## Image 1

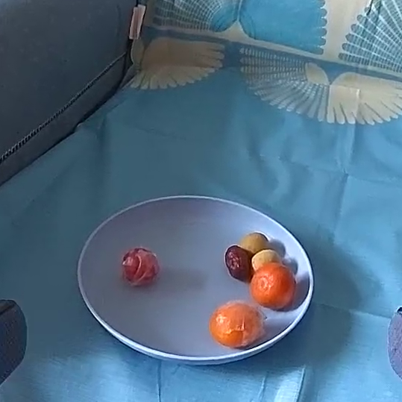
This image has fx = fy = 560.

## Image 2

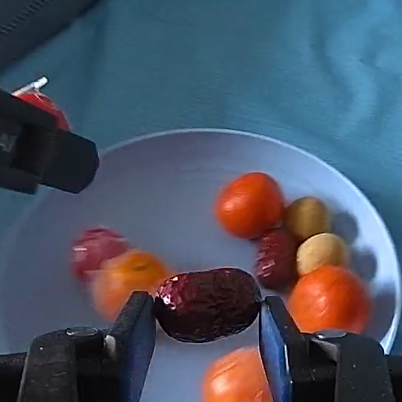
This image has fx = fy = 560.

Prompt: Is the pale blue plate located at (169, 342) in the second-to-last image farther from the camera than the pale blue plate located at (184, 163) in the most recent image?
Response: yes

